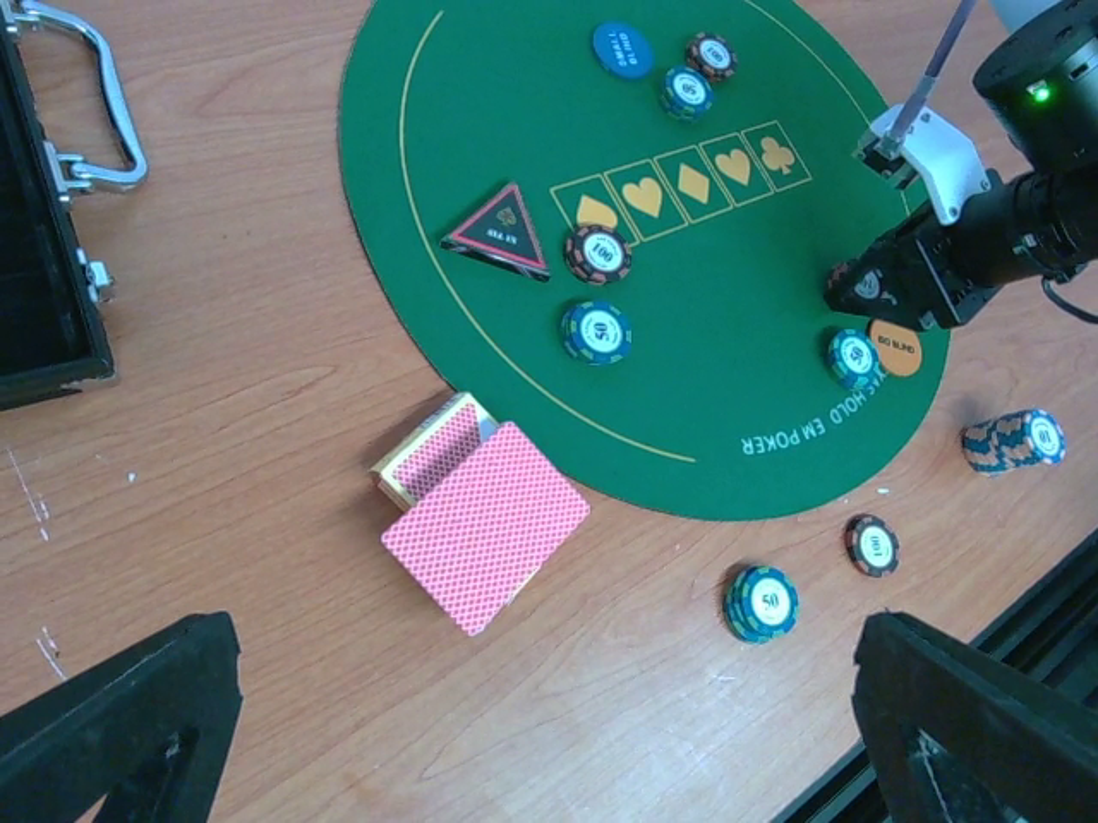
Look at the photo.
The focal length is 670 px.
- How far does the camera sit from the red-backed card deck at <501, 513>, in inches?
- 13.0 in
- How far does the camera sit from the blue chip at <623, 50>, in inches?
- 19.2 in
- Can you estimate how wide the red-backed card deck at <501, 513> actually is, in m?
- 0.087 m
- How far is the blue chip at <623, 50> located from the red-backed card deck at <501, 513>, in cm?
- 36.2 cm
